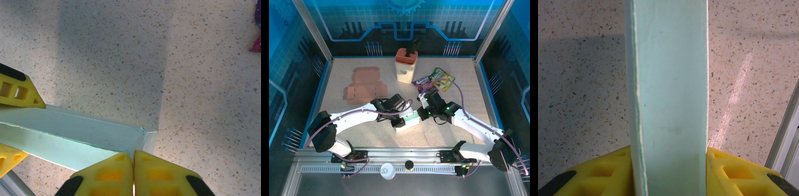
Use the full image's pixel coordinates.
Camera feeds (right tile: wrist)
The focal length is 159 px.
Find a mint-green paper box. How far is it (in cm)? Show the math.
Location: (668, 81)
Edges: (628, 98), (707, 98)
Span in pixels = 707 - 628 = 79 px
Actual span ≈ 3.7 cm
Distance from the camera = focal length * actual span / span in pixels = 159 * 3.7 / 79 = 7.4 cm
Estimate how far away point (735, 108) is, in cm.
18.3
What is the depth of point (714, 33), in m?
0.18
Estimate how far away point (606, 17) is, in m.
0.18
